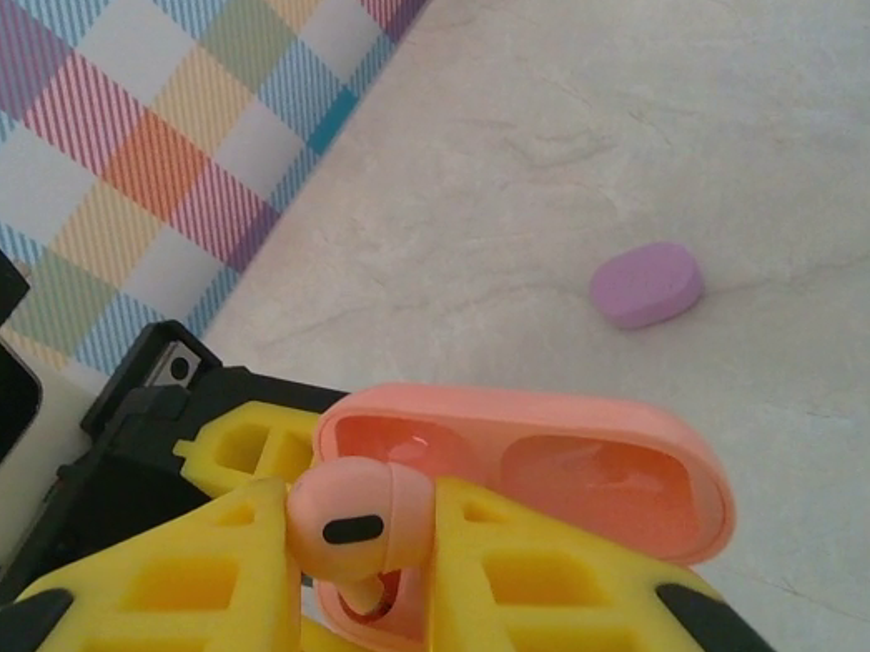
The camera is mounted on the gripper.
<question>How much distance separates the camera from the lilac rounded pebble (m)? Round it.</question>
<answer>about 0.36 m</answer>
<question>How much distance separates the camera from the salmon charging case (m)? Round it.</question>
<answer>about 0.09 m</answer>
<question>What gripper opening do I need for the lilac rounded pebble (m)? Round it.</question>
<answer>about 0.06 m</answer>
